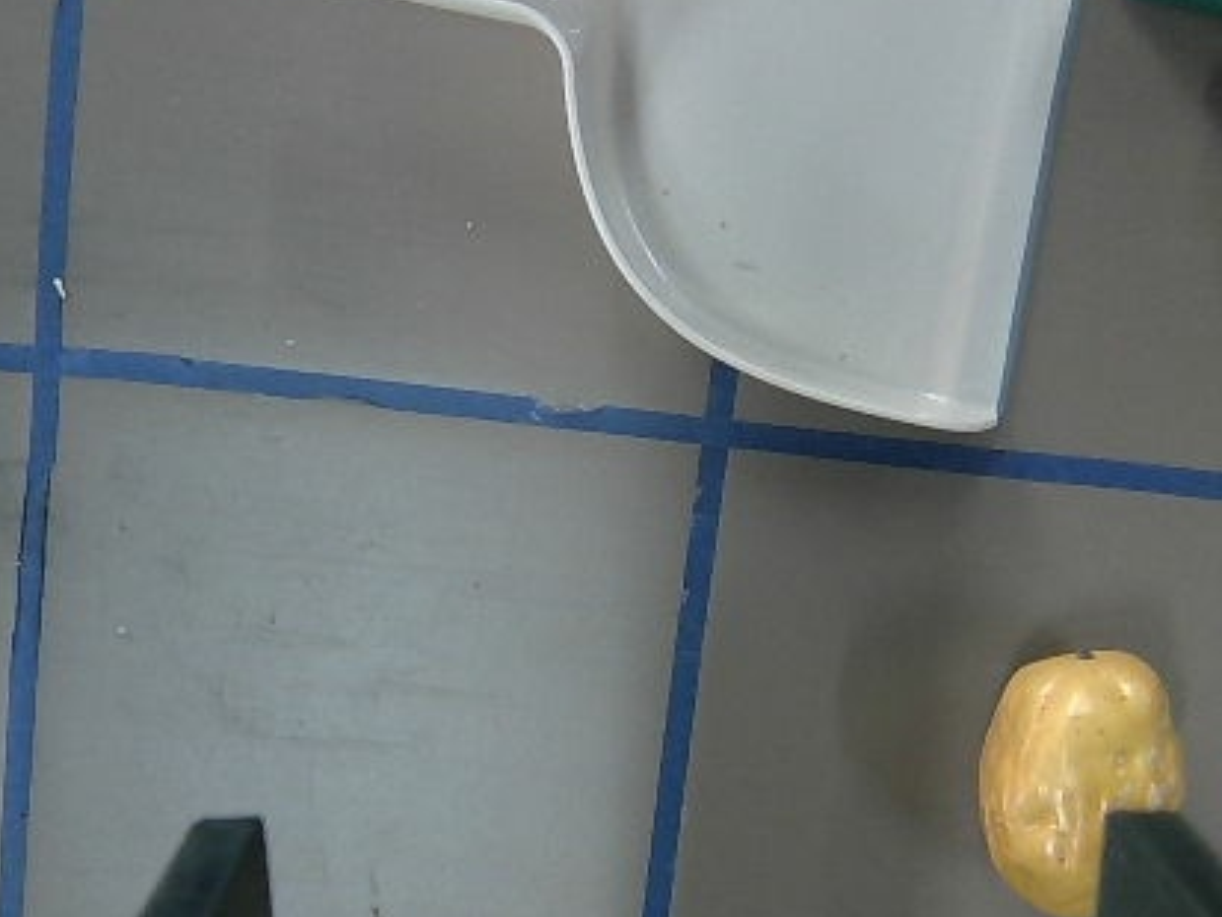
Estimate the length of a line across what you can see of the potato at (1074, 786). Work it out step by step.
Actual size ≈ 6.3 cm
Endpoints: (980, 786), (1185, 786)
Size in the image = 1185 - 980 = 205 px
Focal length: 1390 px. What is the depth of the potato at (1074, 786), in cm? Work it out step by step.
Depth = focal length · actual size / size in the image = 1390 · 6.3 / 205 = 42.7 cm
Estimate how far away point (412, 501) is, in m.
0.492
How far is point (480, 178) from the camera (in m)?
0.479
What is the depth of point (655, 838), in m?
0.502
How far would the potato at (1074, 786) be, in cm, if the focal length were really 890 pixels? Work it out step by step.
Depth = focal length · actual size / size in the image = 890 · 6.3 / 205 = 27.4 cm
